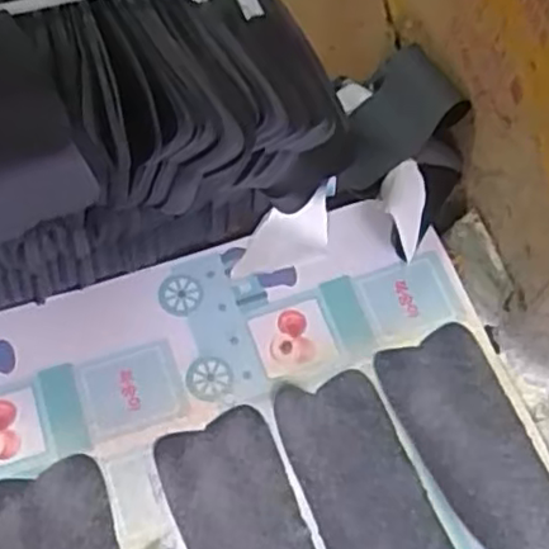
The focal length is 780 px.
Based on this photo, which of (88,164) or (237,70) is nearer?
(88,164)

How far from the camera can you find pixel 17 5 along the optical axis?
58.9cm

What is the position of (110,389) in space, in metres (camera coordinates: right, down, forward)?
(-0.142, 0.100, 0.671)

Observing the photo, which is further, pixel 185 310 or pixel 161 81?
pixel 185 310

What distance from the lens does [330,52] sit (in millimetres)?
869

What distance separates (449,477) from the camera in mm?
634

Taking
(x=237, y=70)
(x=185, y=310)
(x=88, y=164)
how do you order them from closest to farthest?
(x=88, y=164), (x=237, y=70), (x=185, y=310)

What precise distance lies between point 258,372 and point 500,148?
28.6 centimetres

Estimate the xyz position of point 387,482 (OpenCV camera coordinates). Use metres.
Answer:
(0.092, 0.170, 0.636)

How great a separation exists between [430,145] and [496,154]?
69 millimetres

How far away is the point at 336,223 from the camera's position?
0.739m

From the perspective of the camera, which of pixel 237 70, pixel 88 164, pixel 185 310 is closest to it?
pixel 88 164

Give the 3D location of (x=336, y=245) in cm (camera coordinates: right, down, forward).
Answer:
(5.8, -2.7, 73.2)

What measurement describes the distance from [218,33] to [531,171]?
0.279 metres

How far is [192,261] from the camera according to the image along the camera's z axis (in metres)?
0.734

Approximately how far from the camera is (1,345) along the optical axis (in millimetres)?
684

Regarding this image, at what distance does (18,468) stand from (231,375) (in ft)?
0.625

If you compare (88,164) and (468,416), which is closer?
(88,164)

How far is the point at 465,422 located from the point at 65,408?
1.111ft

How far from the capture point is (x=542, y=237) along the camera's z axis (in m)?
0.618

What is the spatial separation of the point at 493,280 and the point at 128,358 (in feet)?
1.079

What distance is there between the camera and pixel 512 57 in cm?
65.0

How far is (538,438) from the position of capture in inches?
25.74
